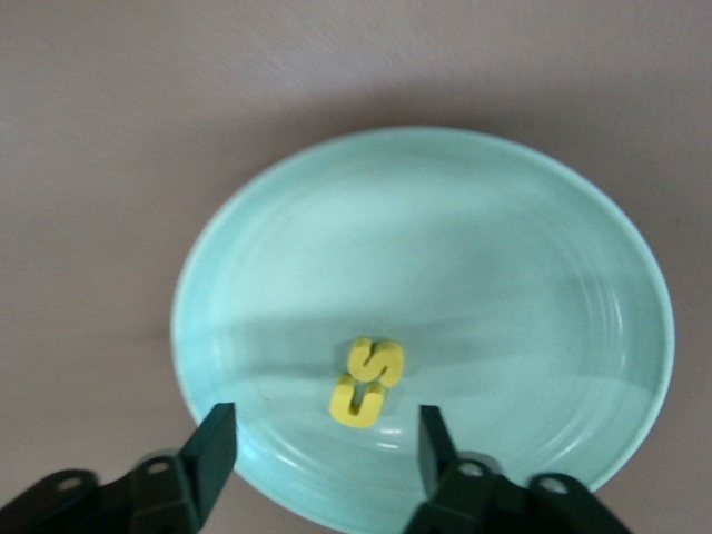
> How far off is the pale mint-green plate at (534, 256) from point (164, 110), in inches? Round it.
About 6 in
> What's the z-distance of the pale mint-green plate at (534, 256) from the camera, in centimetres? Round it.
About 17 cm
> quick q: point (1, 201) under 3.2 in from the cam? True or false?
False
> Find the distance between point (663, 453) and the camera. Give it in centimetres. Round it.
About 21 cm
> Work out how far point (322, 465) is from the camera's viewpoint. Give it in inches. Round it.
About 9 in
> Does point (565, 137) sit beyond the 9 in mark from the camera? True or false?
False
